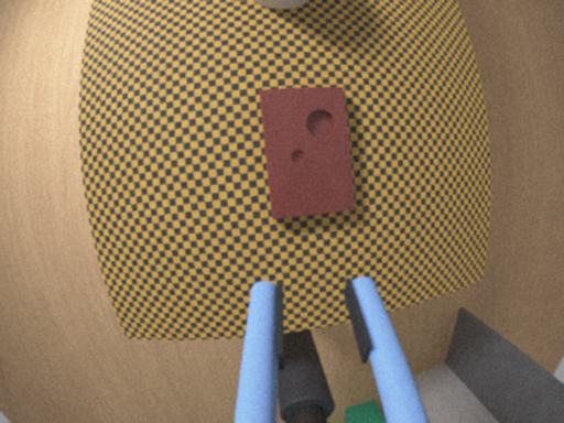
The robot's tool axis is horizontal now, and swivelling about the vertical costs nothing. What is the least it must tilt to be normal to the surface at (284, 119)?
90°

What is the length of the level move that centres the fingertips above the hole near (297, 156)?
7.3 centimeters

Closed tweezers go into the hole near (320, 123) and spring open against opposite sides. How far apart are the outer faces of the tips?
3.1 centimeters

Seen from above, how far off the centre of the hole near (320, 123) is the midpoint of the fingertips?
11.2 centimeters

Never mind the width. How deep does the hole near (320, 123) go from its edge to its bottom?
0.6 centimeters

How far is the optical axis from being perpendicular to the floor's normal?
79°

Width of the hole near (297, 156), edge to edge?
1.4 centimeters

